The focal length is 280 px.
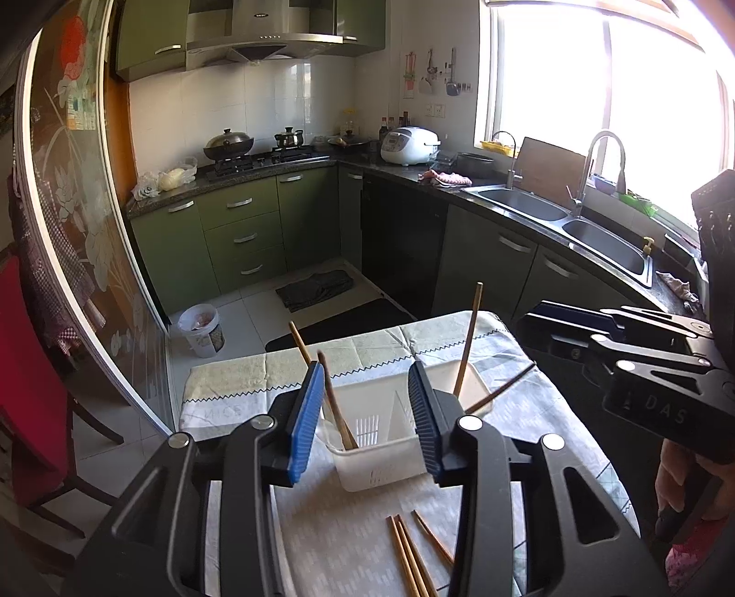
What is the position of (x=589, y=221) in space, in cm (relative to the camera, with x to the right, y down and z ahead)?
(95.9, -34.2, 89.5)

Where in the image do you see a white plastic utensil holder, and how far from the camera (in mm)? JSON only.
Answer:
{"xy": [391, 441], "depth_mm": 189}

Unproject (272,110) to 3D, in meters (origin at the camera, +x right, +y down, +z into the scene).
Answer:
(-0.660, -1.356, 1.604)

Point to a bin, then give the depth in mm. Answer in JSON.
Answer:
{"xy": [202, 331], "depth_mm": 1243}

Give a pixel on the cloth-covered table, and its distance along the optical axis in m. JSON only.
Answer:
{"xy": [239, 377], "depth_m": 0.416}

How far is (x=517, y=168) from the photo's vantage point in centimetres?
113.9

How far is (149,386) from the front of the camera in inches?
33.16

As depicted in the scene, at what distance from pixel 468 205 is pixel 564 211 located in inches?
19.02

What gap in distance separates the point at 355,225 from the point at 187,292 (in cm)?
111.6

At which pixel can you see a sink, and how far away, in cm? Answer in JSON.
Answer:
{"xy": [597, 234], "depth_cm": 83.3}

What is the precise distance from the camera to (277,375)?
1.389 ft

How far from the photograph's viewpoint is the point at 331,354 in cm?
46.3

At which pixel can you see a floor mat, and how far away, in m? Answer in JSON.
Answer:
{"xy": [317, 285], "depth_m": 1.819}

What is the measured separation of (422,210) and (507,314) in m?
0.557

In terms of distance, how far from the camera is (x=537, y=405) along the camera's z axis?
0.368 meters

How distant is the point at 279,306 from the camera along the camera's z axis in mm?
1705

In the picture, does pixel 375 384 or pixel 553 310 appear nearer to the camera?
pixel 553 310

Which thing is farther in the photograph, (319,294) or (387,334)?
(319,294)

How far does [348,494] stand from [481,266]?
917 mm

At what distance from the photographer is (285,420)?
0.271 ft

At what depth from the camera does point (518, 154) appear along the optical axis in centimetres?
112.7

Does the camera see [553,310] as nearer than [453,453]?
No
